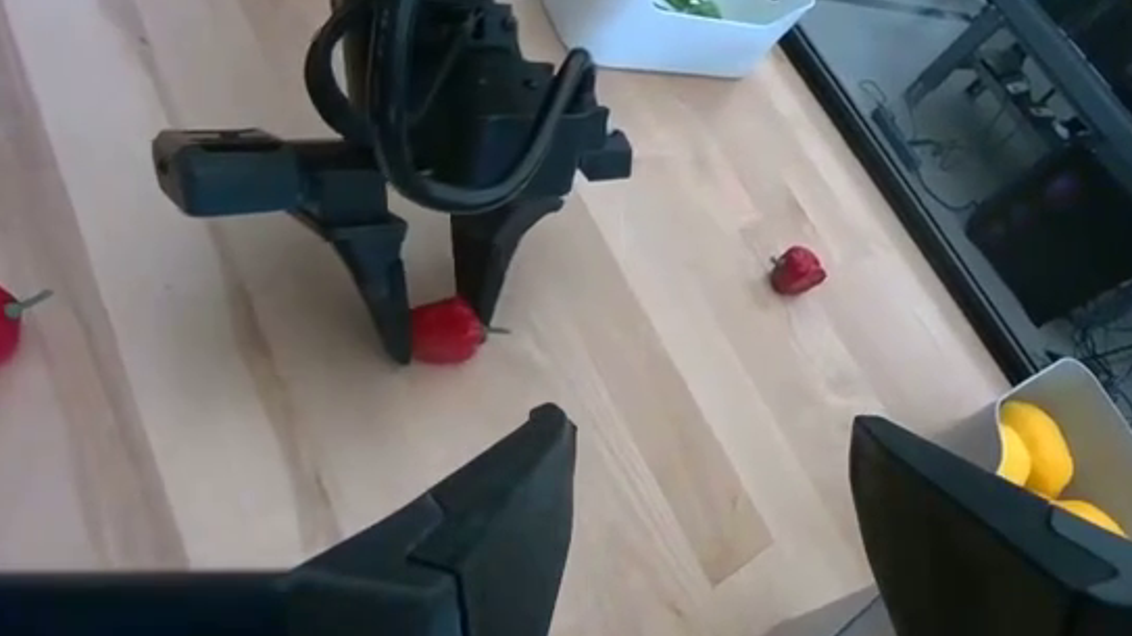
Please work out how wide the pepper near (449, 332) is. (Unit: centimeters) 3.1
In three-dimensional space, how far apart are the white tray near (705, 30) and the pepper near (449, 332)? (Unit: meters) 0.306
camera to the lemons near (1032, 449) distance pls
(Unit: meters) 0.423
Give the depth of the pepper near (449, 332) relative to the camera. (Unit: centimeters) 29.9
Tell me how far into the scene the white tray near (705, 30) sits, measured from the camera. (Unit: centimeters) 48.1
